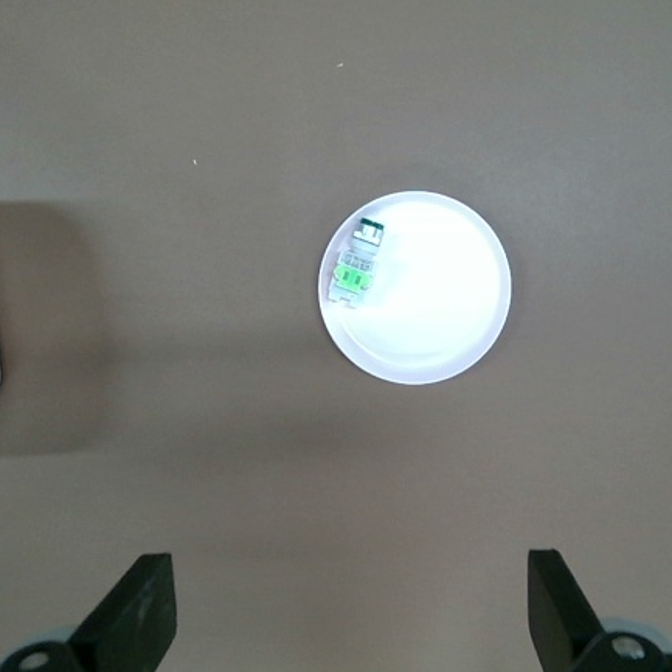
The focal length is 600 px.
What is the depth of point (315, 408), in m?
0.611
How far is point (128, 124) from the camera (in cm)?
57.5
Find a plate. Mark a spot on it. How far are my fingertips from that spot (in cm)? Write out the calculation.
Where the fingertips would meet: pixel (352, 562), depth: about 16.4 cm
Plate: pixel (430, 314), depth: about 59.3 cm
Forward = object depth - fingertip depth = 59.3 - 16.4 = 42.9 cm
Right of the fingertips: about 4.9 cm
Down from the fingertips: about -8.9 cm
Straight-line distance = sqrt(forward^2 + right^2 + down^2) = sqrt(42.9^2 + 4.9^2 + (-8.9)^2) = 44.1 cm
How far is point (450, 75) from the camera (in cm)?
56.2
